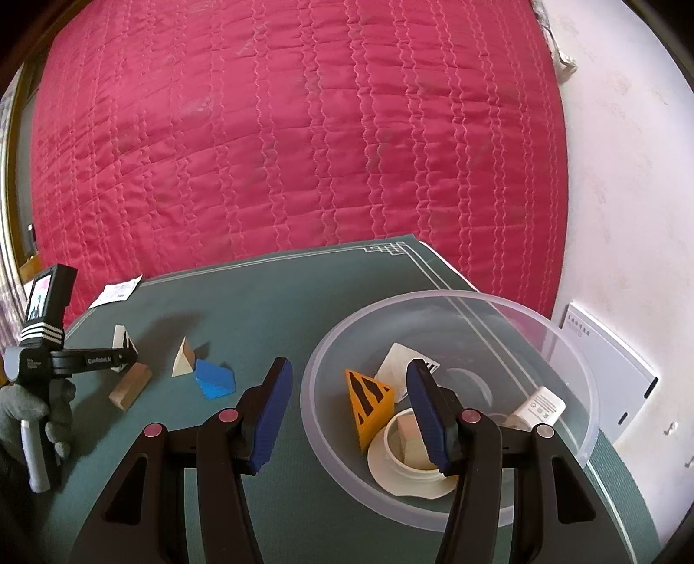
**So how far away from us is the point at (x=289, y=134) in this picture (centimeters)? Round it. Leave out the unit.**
44

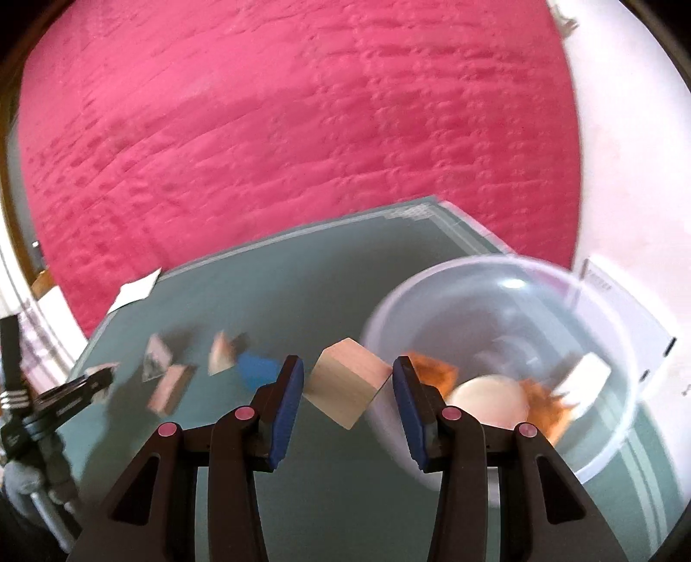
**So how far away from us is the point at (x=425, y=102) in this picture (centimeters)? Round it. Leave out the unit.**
40

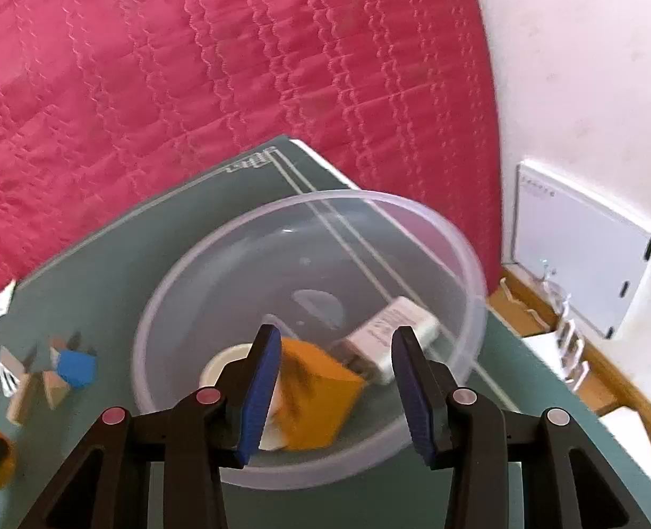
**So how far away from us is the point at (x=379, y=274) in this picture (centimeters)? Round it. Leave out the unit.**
23

